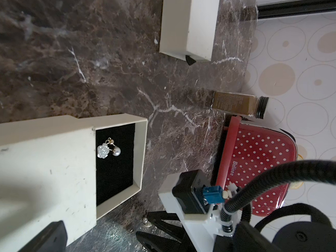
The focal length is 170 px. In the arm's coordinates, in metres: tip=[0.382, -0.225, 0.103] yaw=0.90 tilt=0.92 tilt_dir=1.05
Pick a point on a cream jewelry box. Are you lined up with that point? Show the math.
Cream jewelry box: at (10, 179)
Going straight down, the gripper lands at: (90, 191)
Offset right in the image ≈ -0.041 m
Offset up in the image ≈ 0.032 m
Image right, in the arm's axes = (cos(yaw), sin(yaw)) = (cos(0.90), sin(0.90)) = (0.622, 0.783)
Image up, in the arm's axes = (-sin(yaw), cos(yaw)) = (-0.783, 0.622)
Move = offset right * image right + offset up * image up = -0.041 * (0.622, 0.783) + 0.032 * (-0.783, 0.622) = (-0.051, -0.012) m
Goal = tip + move = (0.382, -0.225) + (-0.051, -0.012) = (0.331, -0.237) m
Length of the move = sqrt((-0.051)^2 + (-0.012)^2) = 0.052 m
Lined up (within 0.02 m)? 0.052 >= 0.02, so no
